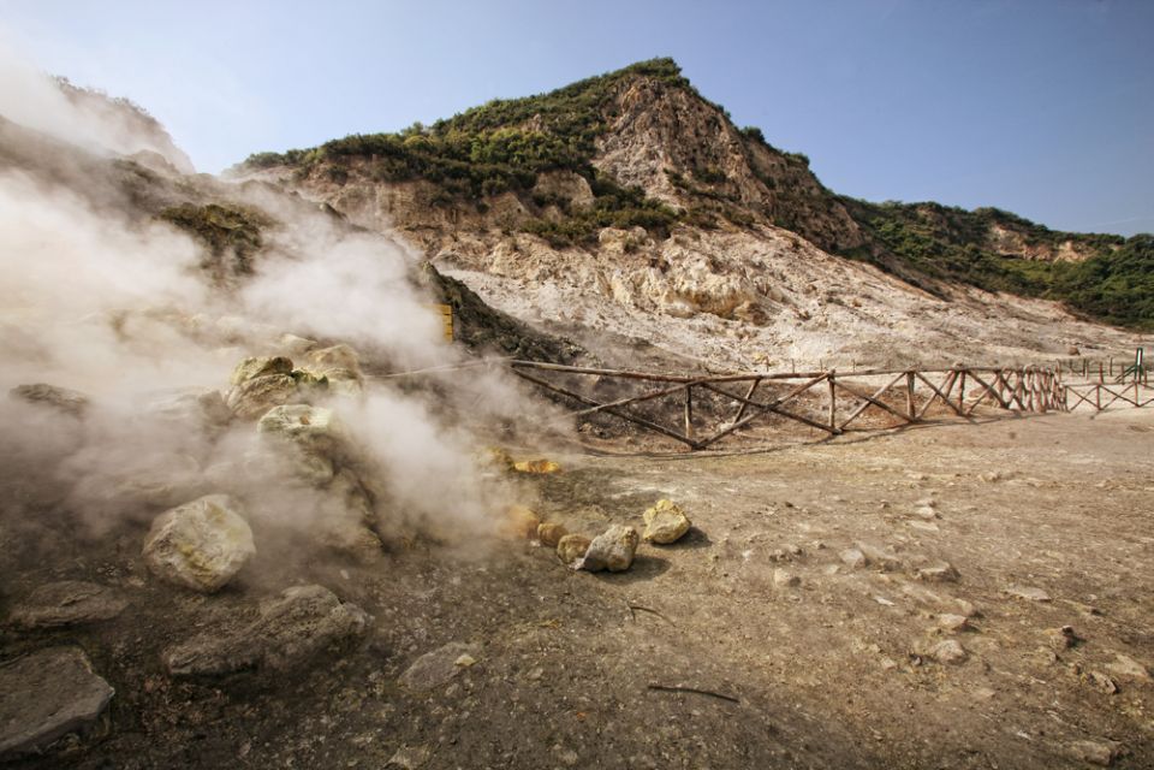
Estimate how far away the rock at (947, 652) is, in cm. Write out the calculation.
Opposite edges: (931, 651), (966, 651)
Actual span ≈ 16.3 cm
Apparent span = 966 - 931 = 35 px
Focal length ≈ 460 px
Distance = focal length * actual span / apparent span = 460 * 16.3 / 35 = 214.2 cm
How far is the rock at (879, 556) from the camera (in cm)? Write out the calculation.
Opposite edges: (856, 548), (903, 565)
Actual span ≈ 31.8 cm
Apparent span = sqrt((903 - 856)^2 + (565 - 548)^2) = 50 px
Distance = focal length * actual span / apparent span = 460 * 31.8 / 50 = 292.6 cm
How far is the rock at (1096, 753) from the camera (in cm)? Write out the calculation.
Opposite edges: (1066, 750), (1119, 753)
Actual span ≈ 18.6 cm
Apparent span = sqrt((1119 - 1066)^2 + (753 - 750)^2) = 53 px
Distance = focal length * actual span / apparent span = 460 * 18.6 / 53 = 161.4 cm
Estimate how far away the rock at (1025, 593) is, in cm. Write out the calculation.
Opposite edges: (1005, 590), (1050, 596)
Actual span ≈ 25.7 cm
Apparent span = sqrt((1050 - 1005)^2 + (596 - 590)^2) = 45 px
Distance = focal length * actual span / apparent span = 460 * 25.7 / 45 = 262.7 cm
